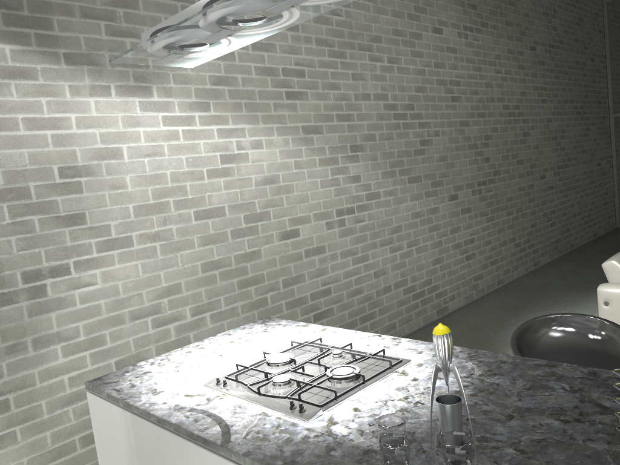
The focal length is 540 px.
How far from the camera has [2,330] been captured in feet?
8.86

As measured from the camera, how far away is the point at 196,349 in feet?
7.33

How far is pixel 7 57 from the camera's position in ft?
8.96

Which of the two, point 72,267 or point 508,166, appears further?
point 508,166

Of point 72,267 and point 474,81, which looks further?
point 474,81

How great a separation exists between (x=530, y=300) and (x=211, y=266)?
383 centimetres

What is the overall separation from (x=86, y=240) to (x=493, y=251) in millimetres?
4848

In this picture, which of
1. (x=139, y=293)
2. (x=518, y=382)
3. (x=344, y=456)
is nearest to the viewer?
(x=344, y=456)

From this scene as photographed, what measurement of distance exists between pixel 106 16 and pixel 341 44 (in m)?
2.06

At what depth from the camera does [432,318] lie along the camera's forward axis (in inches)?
215

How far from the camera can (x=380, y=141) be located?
16.1ft

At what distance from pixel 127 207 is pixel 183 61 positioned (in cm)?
168

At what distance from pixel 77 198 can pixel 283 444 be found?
215 centimetres

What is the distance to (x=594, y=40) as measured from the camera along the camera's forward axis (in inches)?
358

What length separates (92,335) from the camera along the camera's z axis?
119 inches

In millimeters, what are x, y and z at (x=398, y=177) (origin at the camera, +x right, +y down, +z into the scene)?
(841, -525, 5088)

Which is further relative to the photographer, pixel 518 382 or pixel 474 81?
pixel 474 81

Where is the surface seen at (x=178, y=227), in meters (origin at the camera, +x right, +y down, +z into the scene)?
(-0.83, -0.03, 3.42)

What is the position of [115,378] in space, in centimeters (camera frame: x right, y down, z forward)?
(-72, 54, 199)

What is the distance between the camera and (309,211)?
13.9 ft

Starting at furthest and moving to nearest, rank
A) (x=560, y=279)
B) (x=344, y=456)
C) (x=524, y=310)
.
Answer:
(x=560, y=279) → (x=524, y=310) → (x=344, y=456)

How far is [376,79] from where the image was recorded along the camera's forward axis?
15.9 ft

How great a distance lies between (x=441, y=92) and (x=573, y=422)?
15.8 feet
